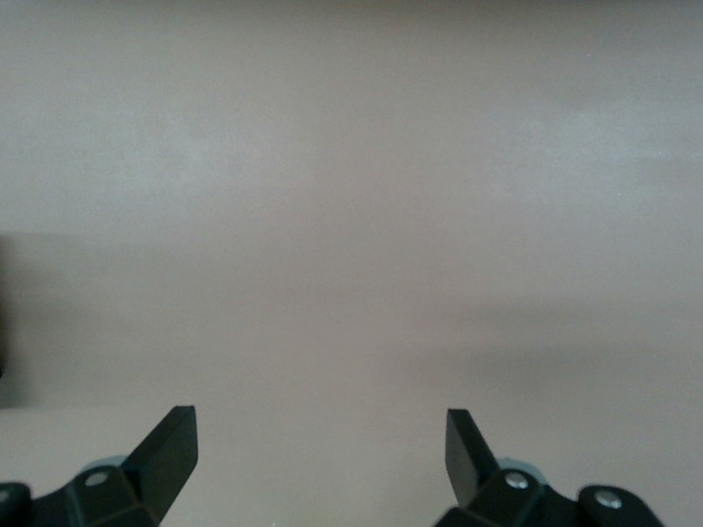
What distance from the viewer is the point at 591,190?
584 mm

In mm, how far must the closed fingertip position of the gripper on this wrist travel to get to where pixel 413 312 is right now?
447

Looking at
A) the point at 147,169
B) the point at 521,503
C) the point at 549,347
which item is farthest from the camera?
the point at 549,347

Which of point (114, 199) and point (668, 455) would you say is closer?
point (114, 199)

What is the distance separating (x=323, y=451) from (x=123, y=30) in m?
0.640

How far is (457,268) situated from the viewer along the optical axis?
1.950 ft

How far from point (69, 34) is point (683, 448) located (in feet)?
3.419

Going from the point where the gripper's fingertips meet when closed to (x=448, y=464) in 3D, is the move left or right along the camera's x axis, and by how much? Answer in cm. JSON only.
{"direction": "right", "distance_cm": 4.4}

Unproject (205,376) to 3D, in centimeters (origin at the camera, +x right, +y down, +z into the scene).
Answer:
(-21.3, 15.9, 60.8)

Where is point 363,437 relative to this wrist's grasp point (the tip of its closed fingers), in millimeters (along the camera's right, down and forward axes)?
(24, 194, 460)

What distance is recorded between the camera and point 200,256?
1.924ft

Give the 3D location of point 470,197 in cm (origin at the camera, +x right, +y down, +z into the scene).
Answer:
(16.0, -9.4, 58.3)

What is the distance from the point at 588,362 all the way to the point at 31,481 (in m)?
0.837

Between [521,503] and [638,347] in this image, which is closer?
[521,503]

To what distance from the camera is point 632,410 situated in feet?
2.048

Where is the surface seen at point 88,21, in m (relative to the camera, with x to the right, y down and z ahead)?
(-0.345, -0.316, 0.546)

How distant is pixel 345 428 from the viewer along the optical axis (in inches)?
24.46

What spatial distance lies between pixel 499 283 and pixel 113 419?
23.22 inches

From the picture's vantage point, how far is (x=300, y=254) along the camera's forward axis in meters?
0.588

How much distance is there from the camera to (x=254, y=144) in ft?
1.866

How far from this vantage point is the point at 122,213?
0.577 m

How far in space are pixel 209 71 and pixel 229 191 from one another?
0.517 feet

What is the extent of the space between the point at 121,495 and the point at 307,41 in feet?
1.870

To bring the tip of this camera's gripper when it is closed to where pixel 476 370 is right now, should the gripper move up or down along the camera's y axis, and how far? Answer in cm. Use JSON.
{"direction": "down", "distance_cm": 9.3}

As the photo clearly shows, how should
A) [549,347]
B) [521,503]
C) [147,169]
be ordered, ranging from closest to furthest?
[521,503] < [147,169] < [549,347]

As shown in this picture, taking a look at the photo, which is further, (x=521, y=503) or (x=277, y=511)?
(x=277, y=511)

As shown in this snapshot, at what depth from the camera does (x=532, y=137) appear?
1.882 ft
